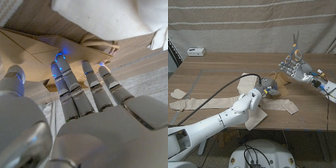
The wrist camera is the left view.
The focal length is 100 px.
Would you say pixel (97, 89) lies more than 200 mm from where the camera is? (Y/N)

N

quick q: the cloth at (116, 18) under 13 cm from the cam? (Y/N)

Y

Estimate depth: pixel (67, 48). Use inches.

Around 4.8 in

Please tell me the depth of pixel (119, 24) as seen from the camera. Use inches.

Around 4.0 in

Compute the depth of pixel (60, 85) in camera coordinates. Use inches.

Around 4.7 in

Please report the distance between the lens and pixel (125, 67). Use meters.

Around 0.328 m

